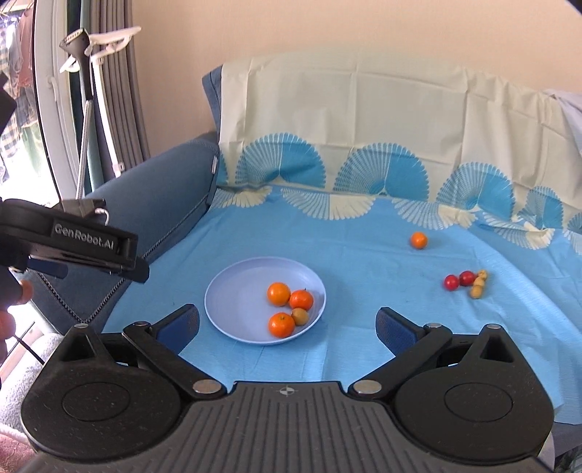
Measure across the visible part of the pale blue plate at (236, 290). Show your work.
True size ≈ 19.4 cm
Opposite edges: (204, 301), (326, 301)
Size in the image = 326 - 204 = 122 px
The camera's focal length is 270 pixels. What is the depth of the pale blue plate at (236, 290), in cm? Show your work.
Distance = focal length * true size / size in the image = 270 * 19.4 / 122 = 42.9 cm
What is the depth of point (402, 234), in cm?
59.3
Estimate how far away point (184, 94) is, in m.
0.882
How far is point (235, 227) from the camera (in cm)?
63.8
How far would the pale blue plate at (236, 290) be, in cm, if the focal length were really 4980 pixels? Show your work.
Distance = focal length * true size / size in the image = 4980 * 19.4 / 122 = 791.9 cm
